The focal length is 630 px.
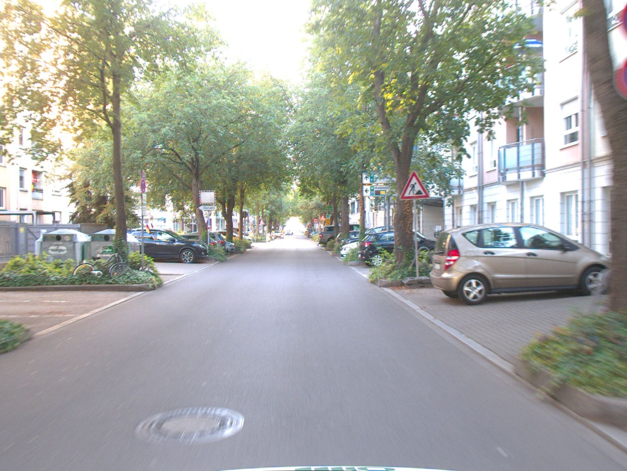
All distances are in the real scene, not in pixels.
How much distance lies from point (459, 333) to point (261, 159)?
34.4 meters

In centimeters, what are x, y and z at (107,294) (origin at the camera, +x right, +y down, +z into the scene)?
(-547, 150, 1680)

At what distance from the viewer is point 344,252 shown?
33404mm

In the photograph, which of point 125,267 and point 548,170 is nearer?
point 125,267

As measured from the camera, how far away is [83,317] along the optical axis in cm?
1245

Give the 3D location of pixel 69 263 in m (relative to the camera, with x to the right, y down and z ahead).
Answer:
(-7.06, 0.76, 18.29)

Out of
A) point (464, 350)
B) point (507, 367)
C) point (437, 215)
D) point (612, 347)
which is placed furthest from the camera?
point (437, 215)

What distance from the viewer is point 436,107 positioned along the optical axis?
678 inches

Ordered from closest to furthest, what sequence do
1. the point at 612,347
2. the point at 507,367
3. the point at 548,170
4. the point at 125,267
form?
the point at 612,347, the point at 507,367, the point at 125,267, the point at 548,170

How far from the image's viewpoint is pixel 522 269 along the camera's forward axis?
514 inches

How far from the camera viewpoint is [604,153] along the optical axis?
1876 cm

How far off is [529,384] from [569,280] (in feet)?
21.8

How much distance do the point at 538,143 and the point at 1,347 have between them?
63.7 feet

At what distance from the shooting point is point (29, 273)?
18.1 metres

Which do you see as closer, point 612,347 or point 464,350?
point 612,347

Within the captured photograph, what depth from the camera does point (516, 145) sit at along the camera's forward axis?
25082mm

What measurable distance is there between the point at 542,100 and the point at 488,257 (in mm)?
12791

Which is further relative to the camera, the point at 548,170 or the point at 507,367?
the point at 548,170

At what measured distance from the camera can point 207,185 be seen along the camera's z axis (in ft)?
128

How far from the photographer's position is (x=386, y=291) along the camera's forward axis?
16.9 metres

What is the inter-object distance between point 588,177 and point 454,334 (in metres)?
12.1

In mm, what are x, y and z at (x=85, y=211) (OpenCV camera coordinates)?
(-17642, -1785, 48878)

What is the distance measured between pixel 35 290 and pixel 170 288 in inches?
144
